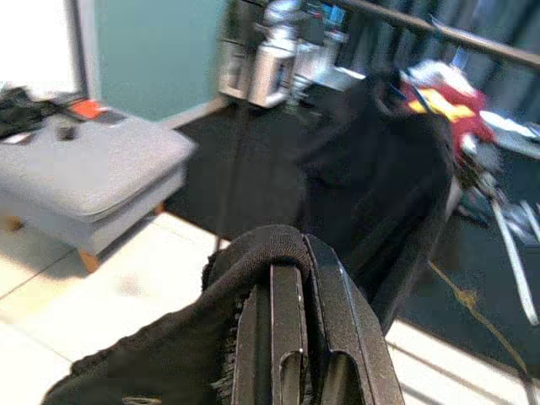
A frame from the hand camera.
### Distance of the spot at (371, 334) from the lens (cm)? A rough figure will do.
7cm

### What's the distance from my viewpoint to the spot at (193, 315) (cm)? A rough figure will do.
10cm

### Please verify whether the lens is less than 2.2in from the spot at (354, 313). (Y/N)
N

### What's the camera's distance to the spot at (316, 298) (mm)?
75mm

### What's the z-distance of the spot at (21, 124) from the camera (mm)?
1004mm

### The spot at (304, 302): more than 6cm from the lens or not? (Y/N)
Y

